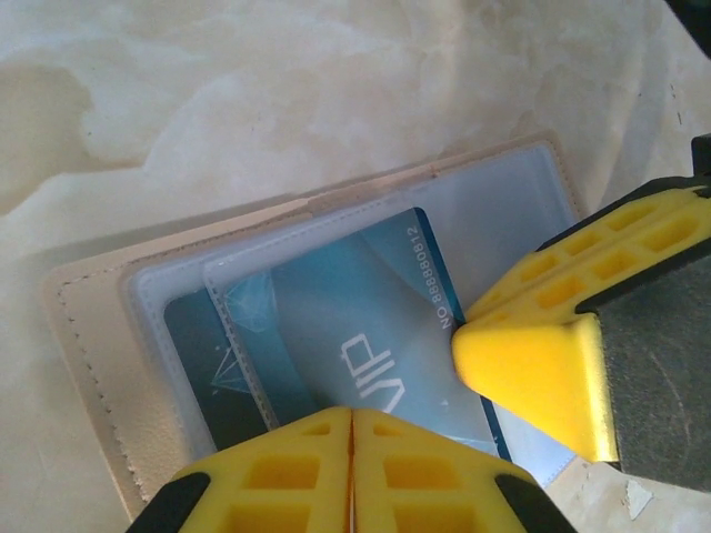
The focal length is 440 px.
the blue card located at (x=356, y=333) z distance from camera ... 0.10 m
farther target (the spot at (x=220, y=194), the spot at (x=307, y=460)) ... The spot at (x=220, y=194)
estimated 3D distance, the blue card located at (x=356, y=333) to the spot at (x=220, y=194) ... 0.05 m
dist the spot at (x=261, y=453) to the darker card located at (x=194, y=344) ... 0.03 m
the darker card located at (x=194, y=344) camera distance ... 0.09 m
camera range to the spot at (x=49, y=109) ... 0.09 m
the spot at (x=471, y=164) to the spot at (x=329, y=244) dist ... 0.07 m
